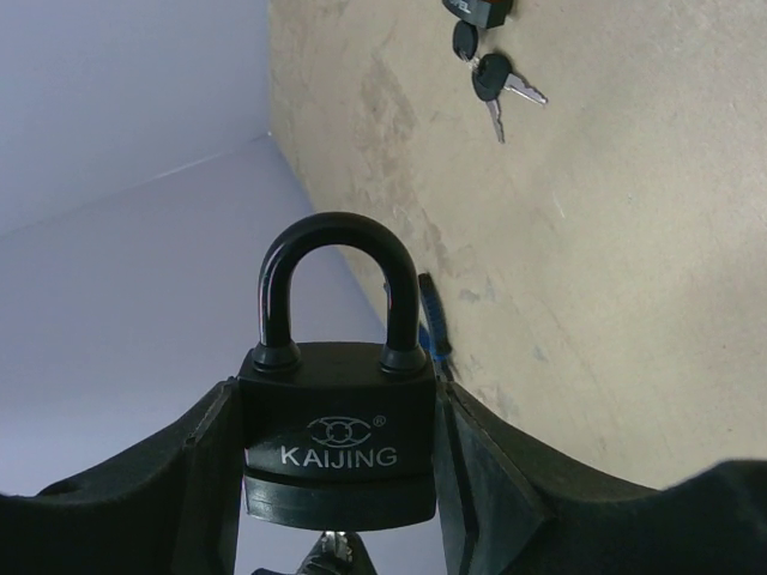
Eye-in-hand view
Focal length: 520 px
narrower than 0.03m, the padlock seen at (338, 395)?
No.

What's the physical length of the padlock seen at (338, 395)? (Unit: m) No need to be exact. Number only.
0.09

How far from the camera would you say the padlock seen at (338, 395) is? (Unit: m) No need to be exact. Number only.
0.13

